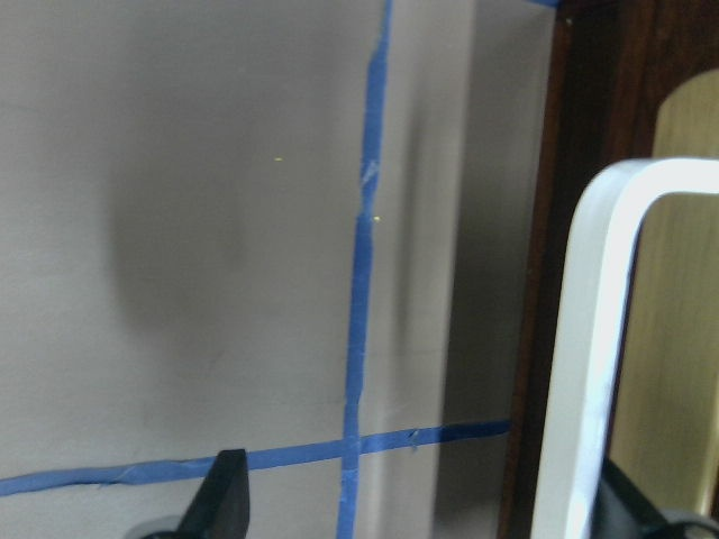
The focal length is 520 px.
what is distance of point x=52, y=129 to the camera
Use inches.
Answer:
8 inches.
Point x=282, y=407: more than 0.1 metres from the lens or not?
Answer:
Yep.
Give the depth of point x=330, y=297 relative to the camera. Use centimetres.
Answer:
26 centimetres.
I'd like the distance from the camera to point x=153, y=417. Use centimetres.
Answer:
24 centimetres.
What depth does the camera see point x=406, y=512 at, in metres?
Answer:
0.30 metres.
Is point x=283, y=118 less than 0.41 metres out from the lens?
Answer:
Yep.
